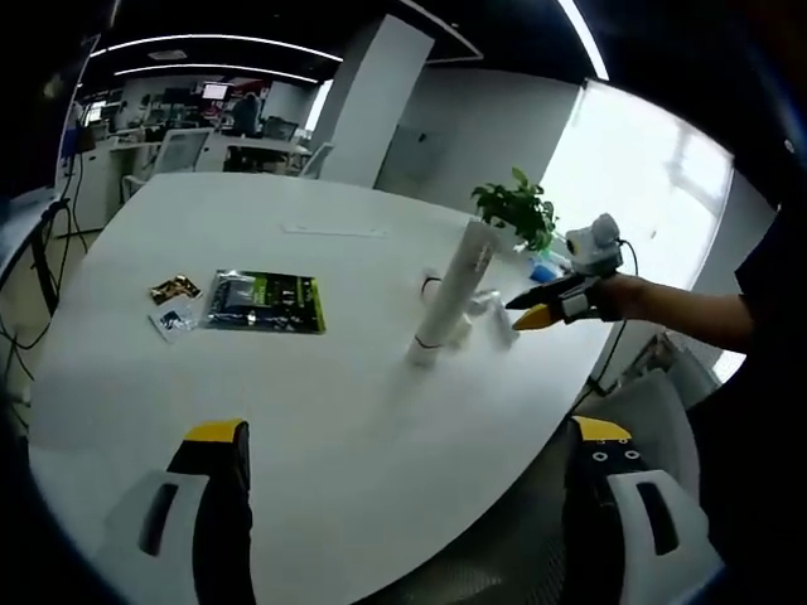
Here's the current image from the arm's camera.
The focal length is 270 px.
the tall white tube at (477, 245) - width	4 cm
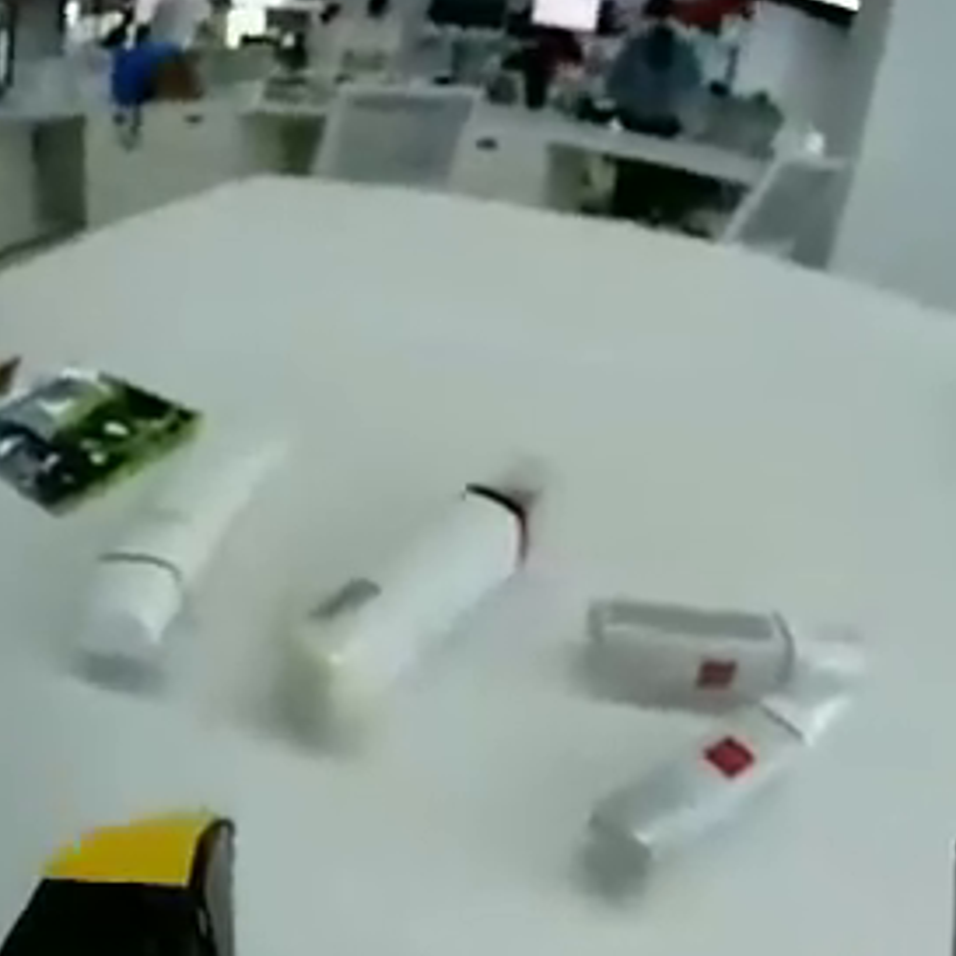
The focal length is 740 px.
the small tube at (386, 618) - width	4 cm
